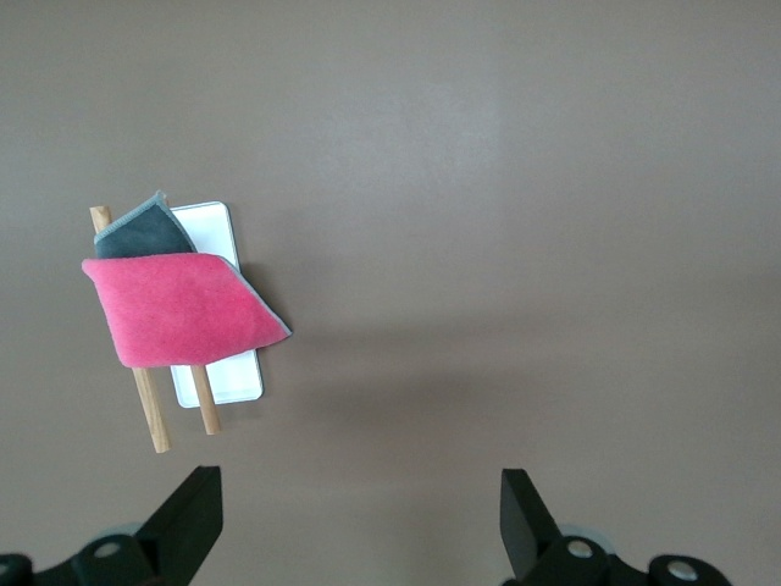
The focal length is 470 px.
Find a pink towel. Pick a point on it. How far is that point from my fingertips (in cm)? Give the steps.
Where the fingertips would meet: pixel (364, 477), depth ≈ 16.4 cm
Pink towel: pixel (183, 308), depth ≈ 45.0 cm
Forward = object depth - fingertip depth = 45.0 - 16.4 = 28.6 cm
Right of the fingertips ≈ -19.1 cm
Down from the fingertips ≈ -5.3 cm
Distance = √(forward² + right² + down²) = √(28.6² + (-19.1)² + (-5.3)²) = 34.8 cm
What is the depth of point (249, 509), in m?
0.615
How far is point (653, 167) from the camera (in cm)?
52.6
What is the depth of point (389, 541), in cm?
61.6
